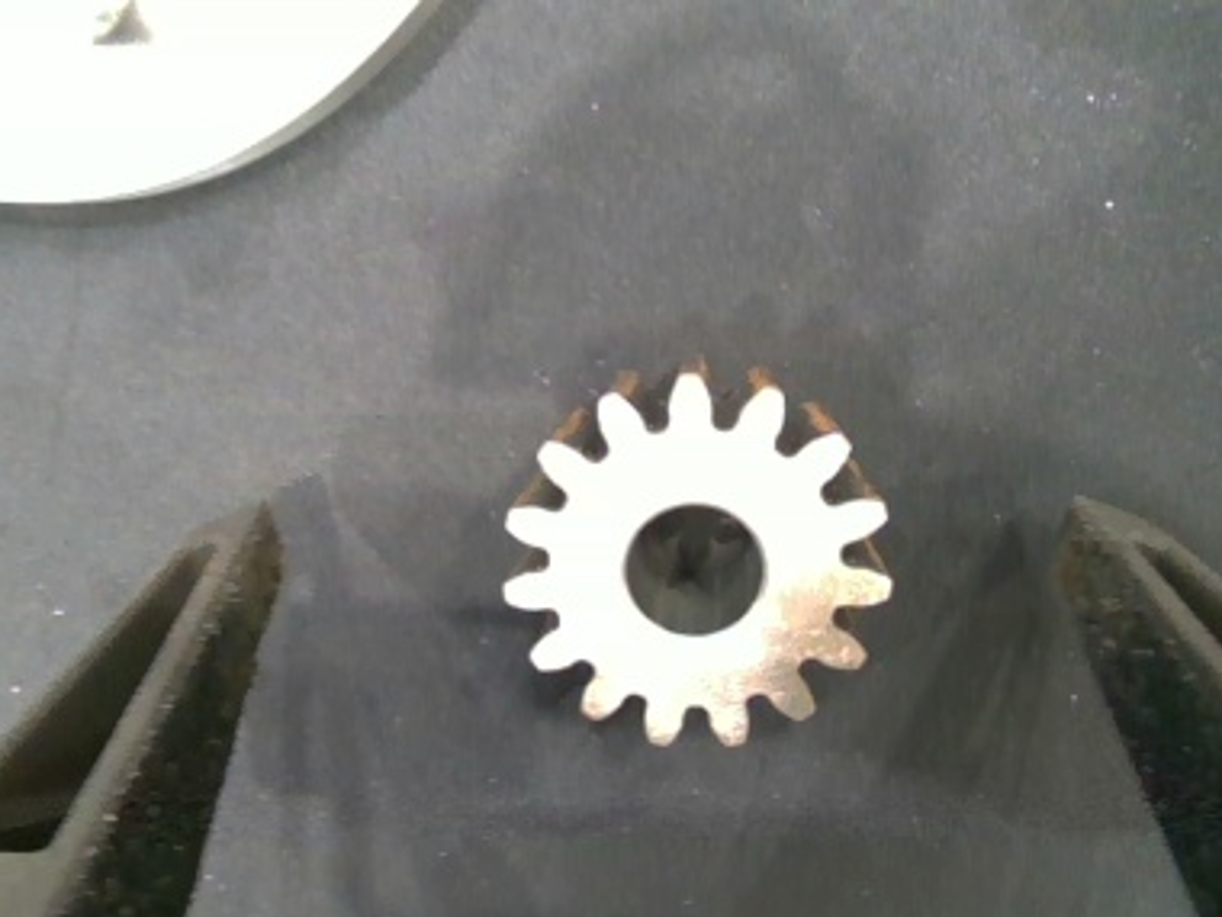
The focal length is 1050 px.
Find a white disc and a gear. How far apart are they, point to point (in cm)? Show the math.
White disc: at (36, 101), depth ≈ 12.5 cm
Gear: at (673, 468), depth ≈ 11.1 cm
Difference across the image ≈ 8.8 cm
Depth difference = 12.5 - 11.1 = 1.4 cm
Distance = √(difference across the image² + depth difference²) = √(8.8² + 1.4²) = 8.9 cm
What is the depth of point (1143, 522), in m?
0.119
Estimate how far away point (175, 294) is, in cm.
13.8
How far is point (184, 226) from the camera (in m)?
0.135
